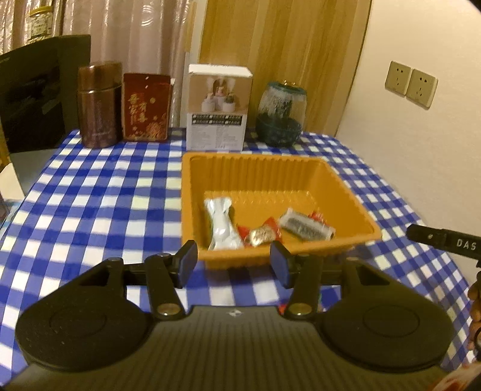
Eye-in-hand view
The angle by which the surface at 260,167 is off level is 74 degrees.
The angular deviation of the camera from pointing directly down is 52 degrees.
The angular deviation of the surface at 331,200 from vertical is 13 degrees.
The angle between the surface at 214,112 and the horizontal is 90 degrees.
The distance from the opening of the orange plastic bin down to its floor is 62 mm.
